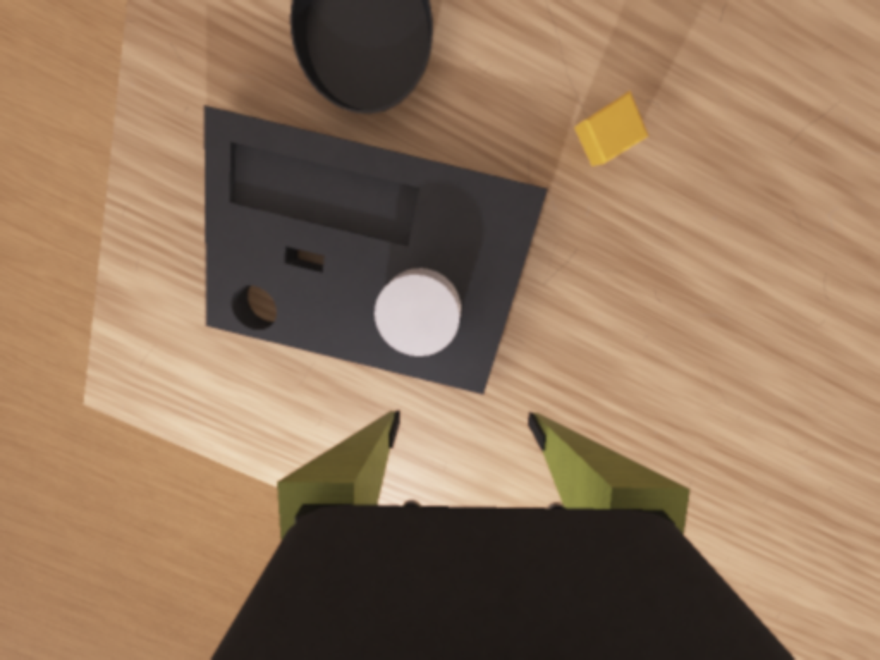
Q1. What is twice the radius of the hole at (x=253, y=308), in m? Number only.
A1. 0.03

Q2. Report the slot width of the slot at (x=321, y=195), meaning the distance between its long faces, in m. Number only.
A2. 0.04

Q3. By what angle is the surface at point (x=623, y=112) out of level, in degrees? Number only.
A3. 0

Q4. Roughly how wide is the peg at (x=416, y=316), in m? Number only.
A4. 0.05

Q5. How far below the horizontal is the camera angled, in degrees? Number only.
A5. 69

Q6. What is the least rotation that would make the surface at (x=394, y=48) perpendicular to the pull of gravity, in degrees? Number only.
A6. 0

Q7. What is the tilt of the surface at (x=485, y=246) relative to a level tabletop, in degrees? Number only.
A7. 0

